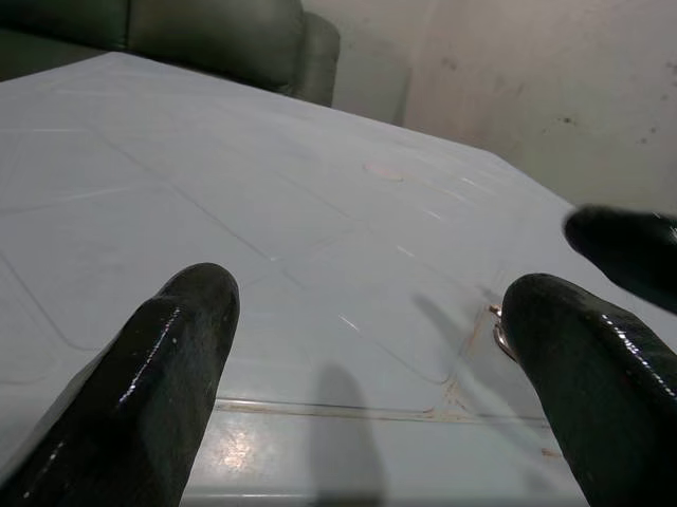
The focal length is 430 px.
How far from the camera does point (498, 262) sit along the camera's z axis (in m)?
0.35

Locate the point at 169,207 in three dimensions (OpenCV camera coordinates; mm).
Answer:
(-107, -30, 263)

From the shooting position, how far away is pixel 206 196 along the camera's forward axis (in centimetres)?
29.3

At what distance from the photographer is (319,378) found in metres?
0.17

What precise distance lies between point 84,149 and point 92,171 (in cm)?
4.3

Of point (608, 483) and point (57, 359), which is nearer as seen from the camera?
point (608, 483)

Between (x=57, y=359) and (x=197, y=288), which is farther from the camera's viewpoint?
(x=57, y=359)

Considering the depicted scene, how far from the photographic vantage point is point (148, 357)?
6.3 cm

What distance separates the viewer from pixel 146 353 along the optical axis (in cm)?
6.3

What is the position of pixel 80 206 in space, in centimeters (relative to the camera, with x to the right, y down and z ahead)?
(-14.4, -2.8, 23.2)

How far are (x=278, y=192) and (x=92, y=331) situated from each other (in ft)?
0.67

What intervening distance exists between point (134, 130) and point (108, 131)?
0.98 inches

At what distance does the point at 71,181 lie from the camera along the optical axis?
0.839 feet

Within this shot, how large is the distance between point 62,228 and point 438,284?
21.5 centimetres

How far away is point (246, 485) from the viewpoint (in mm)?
124

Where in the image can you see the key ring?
(499, 336)

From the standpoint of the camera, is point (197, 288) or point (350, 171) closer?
point (197, 288)

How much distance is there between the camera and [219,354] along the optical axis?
0.292ft
